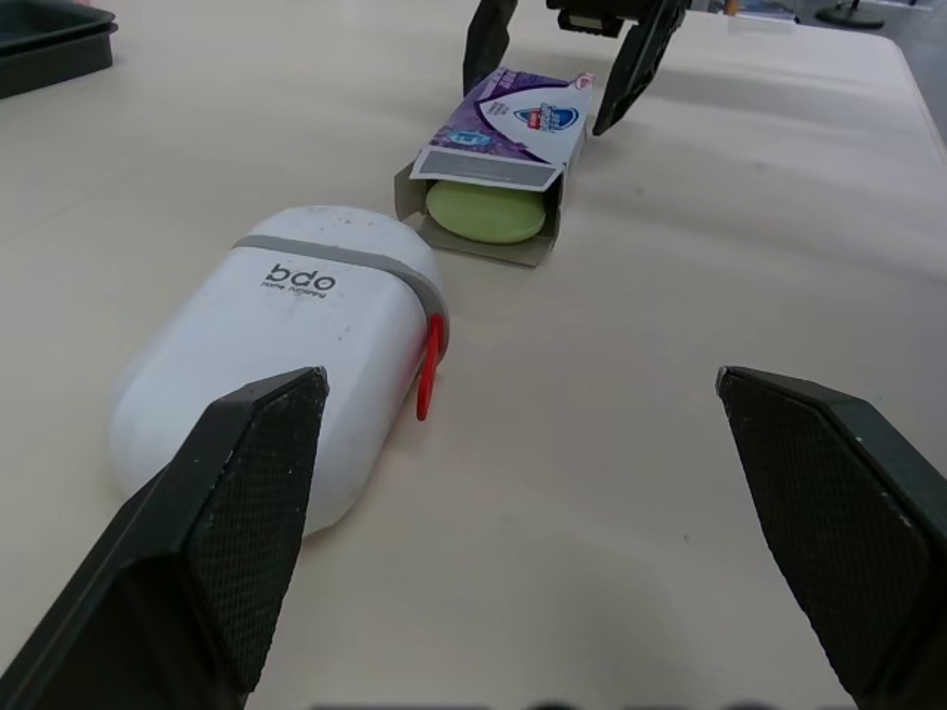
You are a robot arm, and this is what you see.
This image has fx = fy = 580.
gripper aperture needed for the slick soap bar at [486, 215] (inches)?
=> 0.9 inches or so.
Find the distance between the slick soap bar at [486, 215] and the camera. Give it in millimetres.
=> Its depth is about 244 millimetres.
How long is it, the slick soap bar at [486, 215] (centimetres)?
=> close to 5.0 centimetres
